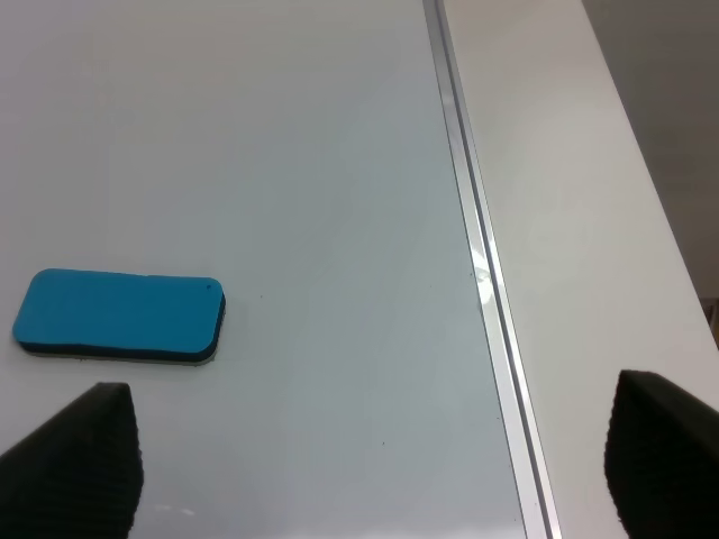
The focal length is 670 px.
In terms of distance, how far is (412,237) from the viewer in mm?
434

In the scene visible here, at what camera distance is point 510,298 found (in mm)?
421

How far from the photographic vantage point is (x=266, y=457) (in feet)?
1.140

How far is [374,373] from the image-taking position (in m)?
0.378

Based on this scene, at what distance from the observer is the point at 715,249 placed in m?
0.963

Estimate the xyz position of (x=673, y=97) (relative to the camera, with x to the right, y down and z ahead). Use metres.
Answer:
(0.363, -0.203, 0.785)

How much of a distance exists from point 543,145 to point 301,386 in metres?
0.265

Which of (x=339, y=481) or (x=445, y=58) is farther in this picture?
(x=445, y=58)

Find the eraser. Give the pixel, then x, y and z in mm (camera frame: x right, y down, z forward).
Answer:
[118, 316], at (-132, 23, 378)

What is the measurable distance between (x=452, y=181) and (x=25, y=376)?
288 mm

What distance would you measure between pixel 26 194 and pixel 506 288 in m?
0.314

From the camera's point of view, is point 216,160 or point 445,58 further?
point 445,58

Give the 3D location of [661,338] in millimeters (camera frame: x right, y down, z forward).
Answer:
(182, 39, 409)

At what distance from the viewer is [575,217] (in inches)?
18.19

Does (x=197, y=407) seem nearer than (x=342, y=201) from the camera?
Yes

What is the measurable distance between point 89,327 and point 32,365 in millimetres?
35

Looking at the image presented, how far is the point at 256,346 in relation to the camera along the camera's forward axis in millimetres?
383

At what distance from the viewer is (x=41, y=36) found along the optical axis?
21.64 inches
